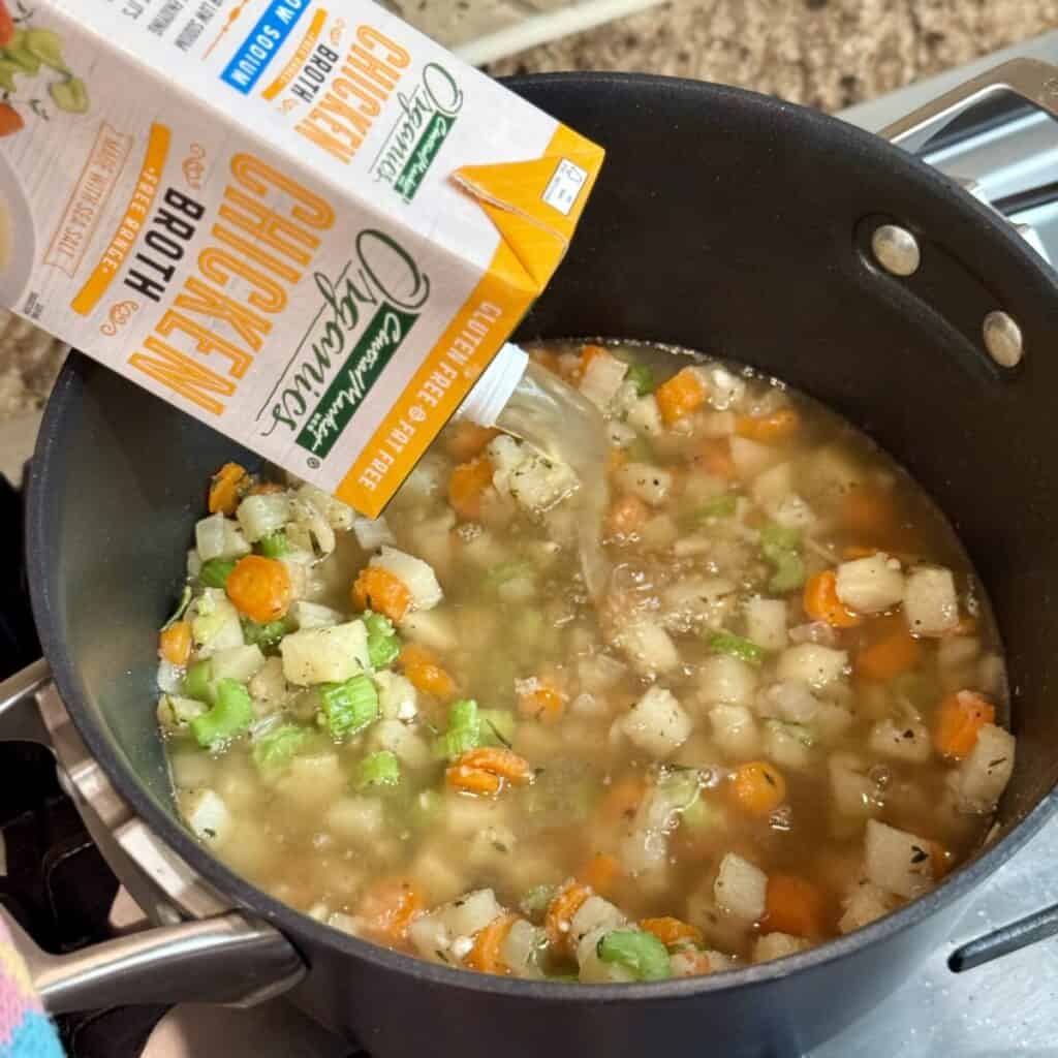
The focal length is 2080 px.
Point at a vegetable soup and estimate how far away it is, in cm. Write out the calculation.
Location: (596, 705)
Endpoints: (158, 711), (1002, 666)
Apparent size = sqrt((1002 - 158)**2 + (711 - 666)**2) = 845 px
Actual size ~ 22.7 cm
Depth = focal length * actual size / apparent size = 2080 * 22.7 / 845 = 55.9 cm
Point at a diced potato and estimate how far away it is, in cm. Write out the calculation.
Location: (324, 654)
Endpoints: (282, 663), (366, 645)
Apparent size = sqrt((366 - 282)**2 + (663 - 645)**2) = 86 px
Actual size ~ 2.3 cm
Depth = focal length * actual size / apparent size = 2080 * 2.3 / 86 = 55.6 cm
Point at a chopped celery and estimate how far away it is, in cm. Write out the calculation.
Location: (635, 954)
Endpoints: (600, 938), (671, 971)
Apparent size = sqrt((671 - 600)**2 + (971 - 938)**2) = 78 px
Actual size ~ 1.8 cm
Depth = focal length * actual size / apparent size = 2080 * 1.8 / 78 = 48.0 cm
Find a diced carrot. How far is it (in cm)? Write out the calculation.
Location: (488, 770)
Endpoints: (445, 775), (528, 766)
Apparent size = sqrt((528 - 445)**2 + (775 - 766)**2) = 83 px
Actual size ~ 2.2 cm
Depth = focal length * actual size / apparent size = 2080 * 2.2 / 83 = 55.1 cm
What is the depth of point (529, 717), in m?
0.56
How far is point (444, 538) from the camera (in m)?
0.59
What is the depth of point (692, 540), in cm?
59.3
